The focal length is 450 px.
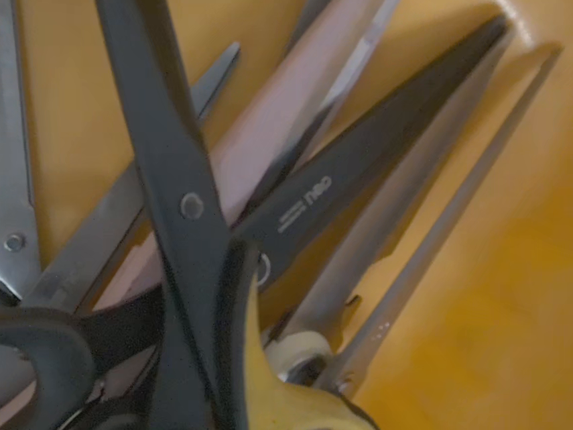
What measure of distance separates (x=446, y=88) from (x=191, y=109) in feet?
0.192

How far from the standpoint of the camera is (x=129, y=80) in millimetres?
81

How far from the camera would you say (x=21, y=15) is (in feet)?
0.292

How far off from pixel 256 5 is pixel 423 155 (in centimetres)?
4.9

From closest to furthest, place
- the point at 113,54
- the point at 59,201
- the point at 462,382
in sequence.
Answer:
the point at 113,54 → the point at 59,201 → the point at 462,382

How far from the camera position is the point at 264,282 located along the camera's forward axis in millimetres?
99

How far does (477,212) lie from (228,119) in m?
0.068

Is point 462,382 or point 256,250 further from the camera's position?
point 462,382

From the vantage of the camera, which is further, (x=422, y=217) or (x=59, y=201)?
(x=422, y=217)

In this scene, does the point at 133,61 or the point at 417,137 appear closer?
the point at 133,61

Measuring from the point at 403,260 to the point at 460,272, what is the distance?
1.5 centimetres

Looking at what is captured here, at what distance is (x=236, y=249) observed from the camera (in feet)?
0.297

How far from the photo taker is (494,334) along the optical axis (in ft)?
0.405

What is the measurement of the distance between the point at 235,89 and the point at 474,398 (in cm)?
8.8

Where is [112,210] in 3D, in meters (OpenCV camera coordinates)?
(-0.041, -0.001, 0.101)

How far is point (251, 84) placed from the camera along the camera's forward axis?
10.9cm

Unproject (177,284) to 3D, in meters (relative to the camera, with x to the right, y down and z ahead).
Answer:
(-0.021, 0.013, 0.085)

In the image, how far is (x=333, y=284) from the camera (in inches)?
4.67

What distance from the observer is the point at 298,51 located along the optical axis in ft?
0.327

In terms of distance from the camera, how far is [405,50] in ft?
0.383

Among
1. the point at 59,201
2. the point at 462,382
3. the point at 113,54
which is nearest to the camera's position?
the point at 113,54

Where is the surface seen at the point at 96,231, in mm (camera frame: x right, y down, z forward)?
(-45, 3, 100)
